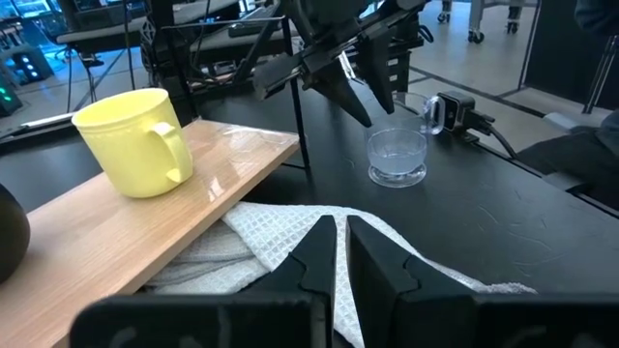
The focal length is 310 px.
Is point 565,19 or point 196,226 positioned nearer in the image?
point 196,226

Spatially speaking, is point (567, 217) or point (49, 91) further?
point (49, 91)

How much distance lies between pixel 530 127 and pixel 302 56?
2.144 metres

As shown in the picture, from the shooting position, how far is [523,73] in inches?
88.51

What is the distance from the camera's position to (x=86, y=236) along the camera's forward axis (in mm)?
287

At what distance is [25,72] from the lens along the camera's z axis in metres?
4.330

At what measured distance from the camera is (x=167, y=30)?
609mm

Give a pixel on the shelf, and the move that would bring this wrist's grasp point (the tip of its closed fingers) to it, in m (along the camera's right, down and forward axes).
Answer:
(115, 232), offset (-0.191, 0.032, 0.177)

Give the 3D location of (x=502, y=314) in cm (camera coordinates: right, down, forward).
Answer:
(2.2, 1.6, 3.5)

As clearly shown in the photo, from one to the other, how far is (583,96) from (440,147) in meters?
2.179

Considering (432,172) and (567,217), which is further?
(432,172)

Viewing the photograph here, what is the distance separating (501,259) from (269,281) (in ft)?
0.825

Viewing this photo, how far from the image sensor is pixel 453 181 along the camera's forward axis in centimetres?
34.1

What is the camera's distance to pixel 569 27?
6.088 feet

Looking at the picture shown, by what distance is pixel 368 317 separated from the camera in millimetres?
78

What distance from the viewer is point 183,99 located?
27.78 inches

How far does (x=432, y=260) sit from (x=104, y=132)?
29.3cm

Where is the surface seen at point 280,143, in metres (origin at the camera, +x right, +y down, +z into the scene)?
(-0.039, -0.040, 0.380)
